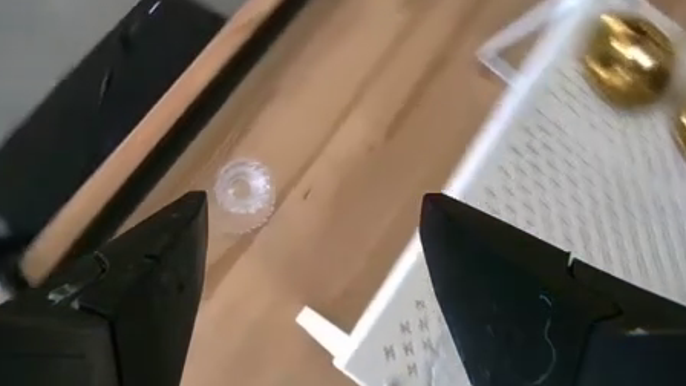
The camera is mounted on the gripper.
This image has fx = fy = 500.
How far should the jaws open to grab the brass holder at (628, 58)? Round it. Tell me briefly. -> Around 0.06 m across.
